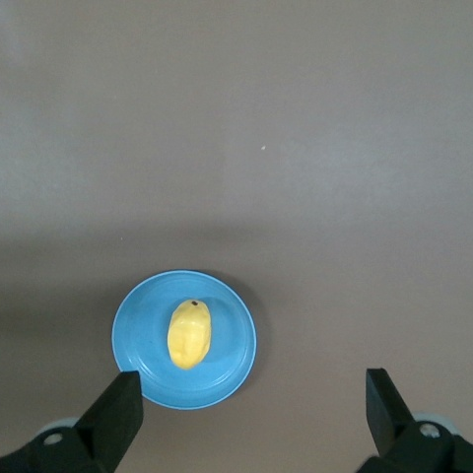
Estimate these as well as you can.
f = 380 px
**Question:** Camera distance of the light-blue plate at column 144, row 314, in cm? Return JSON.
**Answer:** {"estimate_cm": 53.3}

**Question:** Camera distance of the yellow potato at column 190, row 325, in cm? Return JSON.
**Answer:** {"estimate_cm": 47.7}

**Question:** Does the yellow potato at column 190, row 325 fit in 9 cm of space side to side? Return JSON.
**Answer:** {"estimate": true}

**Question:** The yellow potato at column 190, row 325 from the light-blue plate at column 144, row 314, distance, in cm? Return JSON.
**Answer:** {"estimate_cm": 9.6}

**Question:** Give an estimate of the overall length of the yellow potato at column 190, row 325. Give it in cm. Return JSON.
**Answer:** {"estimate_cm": 8.7}

